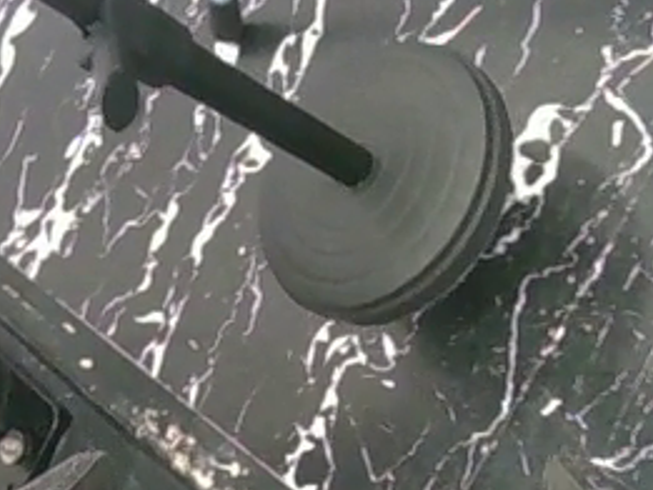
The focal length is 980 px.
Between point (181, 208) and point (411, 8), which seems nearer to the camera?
point (411, 8)

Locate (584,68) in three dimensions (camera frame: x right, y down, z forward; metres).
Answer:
(0.109, -0.074, 0.421)

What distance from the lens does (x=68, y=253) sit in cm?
59.4

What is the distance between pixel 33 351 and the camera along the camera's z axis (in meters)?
0.589

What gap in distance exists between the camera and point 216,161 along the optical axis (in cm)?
54.1

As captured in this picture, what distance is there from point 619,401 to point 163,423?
9.60 inches

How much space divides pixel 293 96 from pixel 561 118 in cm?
15.6

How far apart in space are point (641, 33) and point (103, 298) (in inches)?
12.58

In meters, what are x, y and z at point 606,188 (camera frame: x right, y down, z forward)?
(0.112, -0.022, 0.395)

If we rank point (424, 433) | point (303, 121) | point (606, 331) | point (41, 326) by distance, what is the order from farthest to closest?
point (41, 326)
point (424, 433)
point (606, 331)
point (303, 121)

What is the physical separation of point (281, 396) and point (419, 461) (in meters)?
0.084

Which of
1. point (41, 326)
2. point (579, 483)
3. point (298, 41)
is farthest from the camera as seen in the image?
point (41, 326)

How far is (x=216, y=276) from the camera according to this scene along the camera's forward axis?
512 mm

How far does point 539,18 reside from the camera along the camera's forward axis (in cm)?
44.4

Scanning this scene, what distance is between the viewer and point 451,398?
0.405 meters

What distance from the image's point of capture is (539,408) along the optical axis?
0.380m

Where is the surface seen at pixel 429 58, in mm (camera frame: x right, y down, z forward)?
(39, -70, 380)

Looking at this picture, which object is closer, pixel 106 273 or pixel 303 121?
pixel 303 121

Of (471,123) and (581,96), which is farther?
(581,96)

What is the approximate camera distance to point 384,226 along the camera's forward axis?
37.3cm

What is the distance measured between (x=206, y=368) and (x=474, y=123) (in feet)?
0.677

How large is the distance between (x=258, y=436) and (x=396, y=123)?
168mm

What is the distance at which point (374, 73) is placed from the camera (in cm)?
39.6
